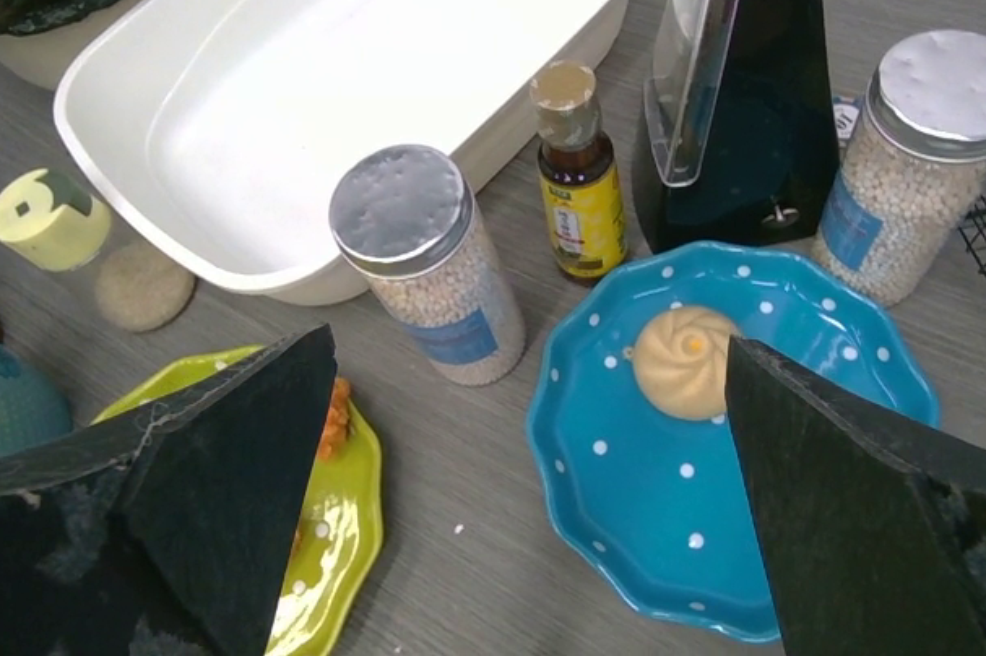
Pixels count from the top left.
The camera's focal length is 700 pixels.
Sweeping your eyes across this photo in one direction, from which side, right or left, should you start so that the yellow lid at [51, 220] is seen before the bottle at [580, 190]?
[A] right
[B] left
[B]
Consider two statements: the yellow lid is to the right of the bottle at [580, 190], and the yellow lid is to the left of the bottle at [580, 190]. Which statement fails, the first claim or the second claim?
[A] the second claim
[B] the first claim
[B]
